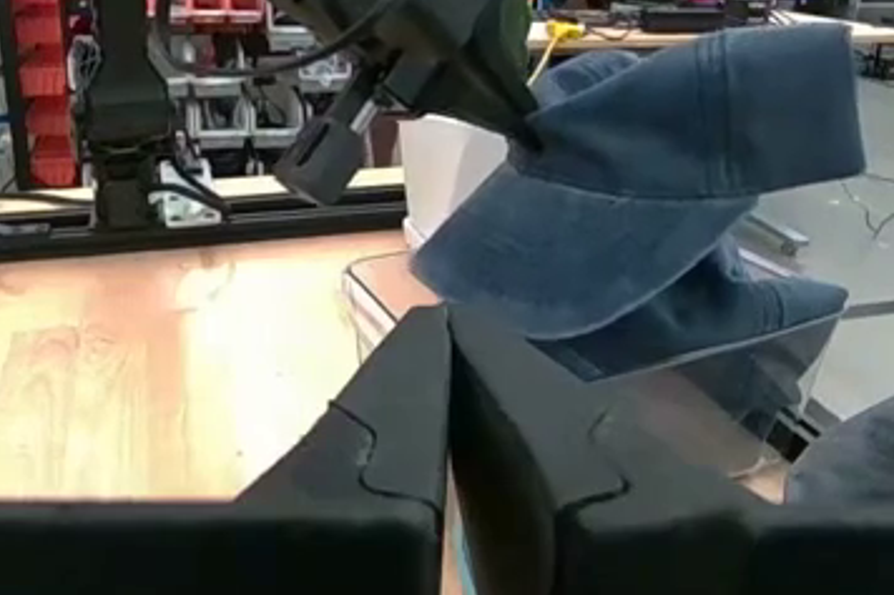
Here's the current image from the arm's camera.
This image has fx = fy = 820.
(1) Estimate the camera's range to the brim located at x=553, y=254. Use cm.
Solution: 38.1cm
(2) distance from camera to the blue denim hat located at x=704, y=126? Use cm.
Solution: 35.3cm
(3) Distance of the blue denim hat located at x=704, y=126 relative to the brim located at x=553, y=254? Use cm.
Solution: 8.7cm
